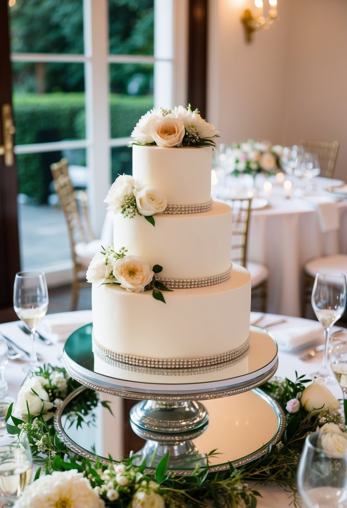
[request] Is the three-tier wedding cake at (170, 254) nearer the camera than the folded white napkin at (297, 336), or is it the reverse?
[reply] three-tier wedding cake
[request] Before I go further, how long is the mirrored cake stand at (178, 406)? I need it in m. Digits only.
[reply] 0.4
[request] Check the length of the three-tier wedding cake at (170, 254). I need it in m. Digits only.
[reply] 0.5
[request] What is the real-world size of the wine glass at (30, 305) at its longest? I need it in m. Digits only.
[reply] 0.2
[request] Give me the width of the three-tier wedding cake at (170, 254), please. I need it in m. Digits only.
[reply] 0.3
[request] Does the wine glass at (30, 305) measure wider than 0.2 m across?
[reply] No
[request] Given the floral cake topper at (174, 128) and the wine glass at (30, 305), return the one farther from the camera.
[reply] wine glass
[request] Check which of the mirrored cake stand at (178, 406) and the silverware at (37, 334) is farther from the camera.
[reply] silverware
